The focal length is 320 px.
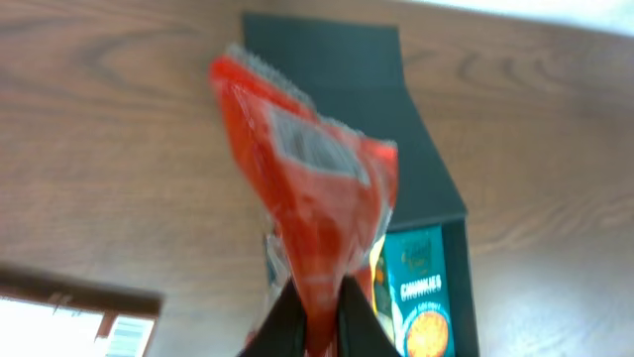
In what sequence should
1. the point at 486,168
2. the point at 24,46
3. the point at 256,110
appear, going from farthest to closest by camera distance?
1. the point at 486,168
2. the point at 24,46
3. the point at 256,110

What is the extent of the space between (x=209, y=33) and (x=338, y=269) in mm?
321

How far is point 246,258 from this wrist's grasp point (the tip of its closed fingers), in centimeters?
25.0

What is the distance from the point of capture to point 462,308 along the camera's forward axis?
1.150ft

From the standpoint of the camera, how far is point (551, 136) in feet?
1.698

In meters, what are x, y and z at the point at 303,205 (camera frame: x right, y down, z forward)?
(-0.004, 0.007, 0.085)

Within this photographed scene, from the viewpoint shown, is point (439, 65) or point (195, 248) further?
point (439, 65)

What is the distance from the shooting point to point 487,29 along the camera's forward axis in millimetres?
478

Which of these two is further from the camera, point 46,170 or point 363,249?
point 46,170

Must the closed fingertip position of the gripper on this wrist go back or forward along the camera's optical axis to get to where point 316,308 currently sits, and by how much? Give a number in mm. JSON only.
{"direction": "back", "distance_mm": 18}

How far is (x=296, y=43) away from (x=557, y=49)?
1.532 ft

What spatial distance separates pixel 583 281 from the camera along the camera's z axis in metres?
0.528

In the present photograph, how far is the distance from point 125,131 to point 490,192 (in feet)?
1.513

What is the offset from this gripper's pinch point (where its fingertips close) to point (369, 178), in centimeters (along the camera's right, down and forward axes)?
(1.7, -3.4, 1.0)

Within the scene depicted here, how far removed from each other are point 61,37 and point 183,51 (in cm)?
10.0

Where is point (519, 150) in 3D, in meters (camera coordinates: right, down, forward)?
(0.306, -0.044, 0.488)

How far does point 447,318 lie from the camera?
1.175ft

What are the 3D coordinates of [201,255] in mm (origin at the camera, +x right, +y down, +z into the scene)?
(-115, 75, 313)

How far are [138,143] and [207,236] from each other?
109 millimetres

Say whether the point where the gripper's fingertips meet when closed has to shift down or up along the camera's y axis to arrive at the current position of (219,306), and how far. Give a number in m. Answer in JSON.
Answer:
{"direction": "down", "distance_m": 0.093}

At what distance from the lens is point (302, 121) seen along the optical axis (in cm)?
9.9

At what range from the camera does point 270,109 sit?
0.308 ft

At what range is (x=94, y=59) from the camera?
0.289 metres

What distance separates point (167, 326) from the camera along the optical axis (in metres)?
0.299

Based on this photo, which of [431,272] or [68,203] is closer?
[68,203]

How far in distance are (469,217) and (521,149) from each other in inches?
5.95

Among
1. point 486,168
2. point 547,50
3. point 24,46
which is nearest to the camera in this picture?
point 24,46
